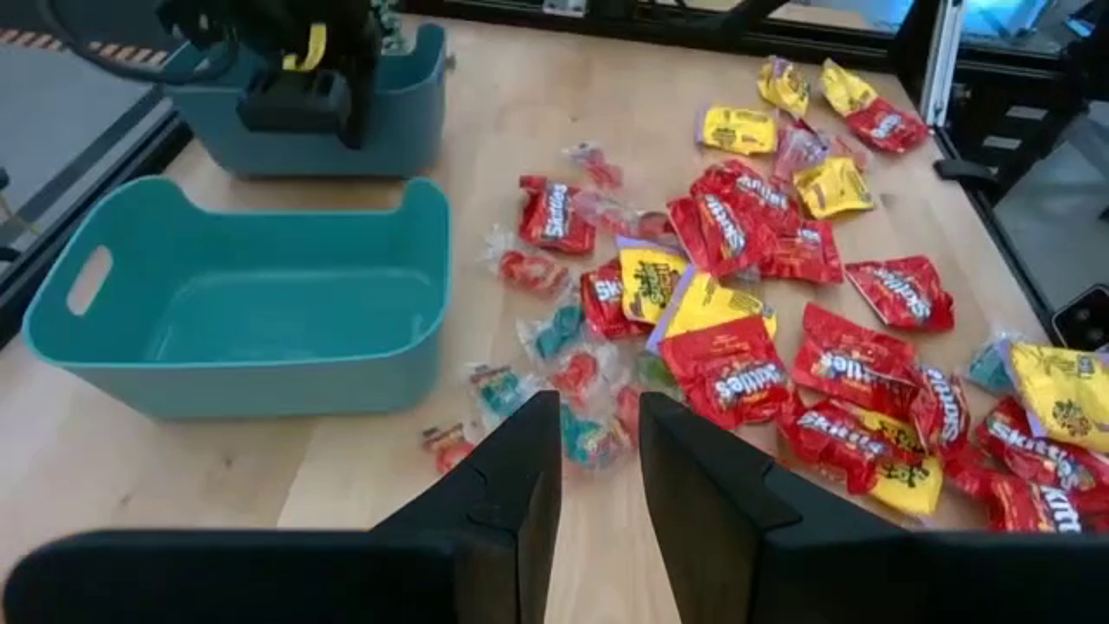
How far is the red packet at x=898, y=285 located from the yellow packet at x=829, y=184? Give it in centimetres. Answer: approx 11.8 cm
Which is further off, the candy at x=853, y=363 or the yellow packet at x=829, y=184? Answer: Probably the yellow packet.
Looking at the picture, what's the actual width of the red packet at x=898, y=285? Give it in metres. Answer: Just about 0.062 m.
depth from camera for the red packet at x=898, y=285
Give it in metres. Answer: It's roughly 0.431 m from the lens.
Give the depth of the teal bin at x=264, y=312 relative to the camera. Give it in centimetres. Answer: Its depth is about 38.0 cm.
